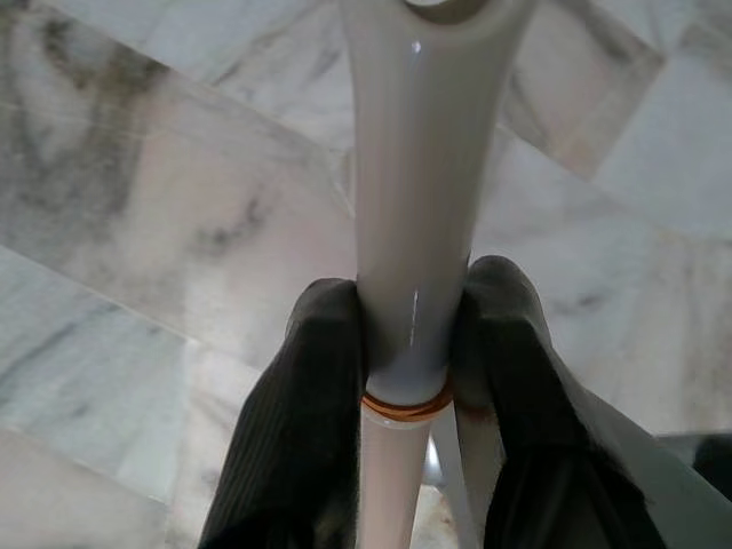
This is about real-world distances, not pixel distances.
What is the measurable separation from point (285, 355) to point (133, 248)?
0.630 metres

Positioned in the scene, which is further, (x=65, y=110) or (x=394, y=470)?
(x=65, y=110)

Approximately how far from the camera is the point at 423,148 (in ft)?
0.212

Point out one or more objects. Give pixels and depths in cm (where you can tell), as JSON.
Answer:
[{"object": "glossy white plastic broom handle", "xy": [413, 196], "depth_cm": 6.9}, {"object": "orange ring", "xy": [407, 412]}]

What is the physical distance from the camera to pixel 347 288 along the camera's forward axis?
88mm

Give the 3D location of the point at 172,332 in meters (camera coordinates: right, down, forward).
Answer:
(-0.261, 0.077, 0.615)

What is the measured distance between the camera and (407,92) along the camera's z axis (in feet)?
0.199

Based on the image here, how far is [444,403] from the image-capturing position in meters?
0.102

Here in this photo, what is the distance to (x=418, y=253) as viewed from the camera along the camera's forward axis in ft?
0.247

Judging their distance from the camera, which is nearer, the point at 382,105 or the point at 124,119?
the point at 382,105

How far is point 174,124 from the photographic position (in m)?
0.634

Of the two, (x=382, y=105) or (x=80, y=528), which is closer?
(x=382, y=105)

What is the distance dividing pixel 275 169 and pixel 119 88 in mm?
236

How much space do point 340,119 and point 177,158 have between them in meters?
0.228

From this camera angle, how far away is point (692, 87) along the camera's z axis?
2.623 feet

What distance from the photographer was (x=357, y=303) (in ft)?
0.283

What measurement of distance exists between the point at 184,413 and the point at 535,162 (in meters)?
0.616

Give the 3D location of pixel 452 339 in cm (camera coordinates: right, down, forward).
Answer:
(1.6, 1.3, 9.0)
